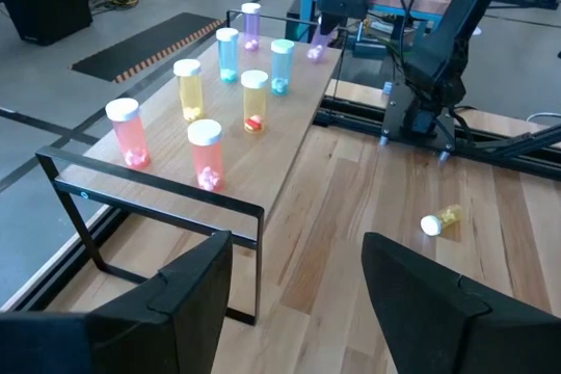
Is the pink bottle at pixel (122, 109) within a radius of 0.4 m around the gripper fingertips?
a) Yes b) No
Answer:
a
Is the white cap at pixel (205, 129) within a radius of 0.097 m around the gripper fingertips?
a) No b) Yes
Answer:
a
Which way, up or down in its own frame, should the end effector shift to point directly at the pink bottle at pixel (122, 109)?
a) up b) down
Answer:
a
